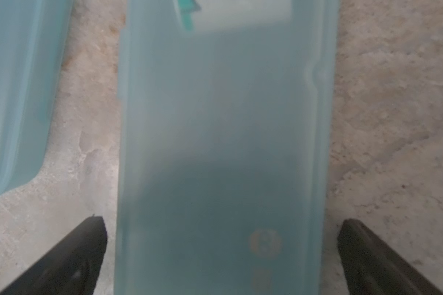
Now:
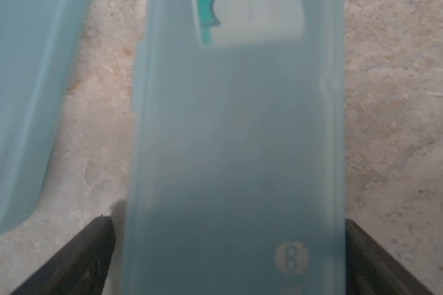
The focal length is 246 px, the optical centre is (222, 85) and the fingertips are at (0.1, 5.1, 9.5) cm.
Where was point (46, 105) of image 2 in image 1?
[39, 82]
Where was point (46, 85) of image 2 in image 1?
[39, 65]
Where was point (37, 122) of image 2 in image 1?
[34, 98]
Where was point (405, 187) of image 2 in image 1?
[387, 180]
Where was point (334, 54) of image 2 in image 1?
[324, 41]
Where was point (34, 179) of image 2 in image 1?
[38, 145]
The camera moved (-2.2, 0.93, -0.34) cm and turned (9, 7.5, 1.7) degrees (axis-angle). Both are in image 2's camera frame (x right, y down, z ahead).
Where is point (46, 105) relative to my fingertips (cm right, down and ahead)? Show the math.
Match in image 1: (39, 82)
Lens distortion: small
Without the rotation = (39, 82) rotated by (-9, -7.5, -1.7) degrees = (-19, 130)
Parallax in x = -19 − 46 = -65 px
Pixels from centre = -19 − 222 = -241 px
Depth = (focal length × move right − pixels from centre × move ahead) / parallax = (246 × (-2.2) − (-241) × (-0.34)) / (-65) = (-541.2 − 81.94) / (-65) = -623.14 / (-65) = 9.6 cm
Right of the camera = (x − centre x) × depth / focal length = (46 − 222) × 9.6 / 246 = -6.9 cm
Down from the camera = (y − centre y) × depth / focal length = (105 − 85) × 9.6 / 246 = 0.8 cm
From the fingertips = (right, down, depth) − fingertips = (-6.9, 0.8, 9.6) − (0.1, 5.1, 9.5) = (-7.0, -4.3, 0.1) cm
Between the fingers? no
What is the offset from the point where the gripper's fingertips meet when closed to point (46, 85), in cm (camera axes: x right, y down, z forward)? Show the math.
Match in image 1: (39, 65)
Lens distortion: small
Without the rotation = (39, 65) rotated by (-9, -7.5, -1.7) degrees = (-17, 110)
Parallax in x = -17 − 46 = -63 px
Pixels from centre = -17 − 222 = -239 px
Depth = (focal length × move right − pixels from centre × move ahead) / parallax = (246 × (-2.2) − (-239) × (-0.34)) / (-63) = (-541.2 − 81.26) / (-63) = -622.46 / (-63) = 9.9 cm
Right of the camera = (x − centre x) × depth / focal length = (46 − 222) × 9.9 / 246 = -7.1 cm
Down from the camera = (y − centre y) × depth / focal length = (85 − 85) × 9.9 / 246 = 0.0 cm
From the fingertips = (right, down, depth) − fingertips = (-7.1, 0.0, 9.9) − (0.1, 5.1, 9.5) = (-7.2, -5.1, 0.4) cm
Between the fingers? no
